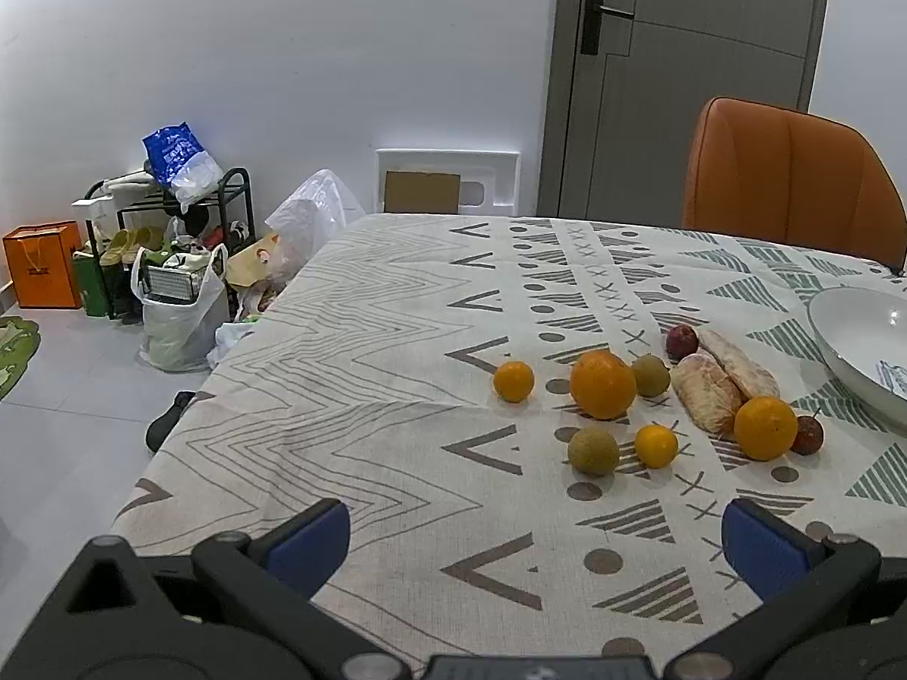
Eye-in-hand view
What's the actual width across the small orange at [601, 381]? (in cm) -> 4.1 cm
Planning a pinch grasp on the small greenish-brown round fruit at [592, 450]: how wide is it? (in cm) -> 2.8 cm
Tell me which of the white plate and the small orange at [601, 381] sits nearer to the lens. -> the small orange
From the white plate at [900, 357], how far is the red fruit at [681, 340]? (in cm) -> 23.2 cm
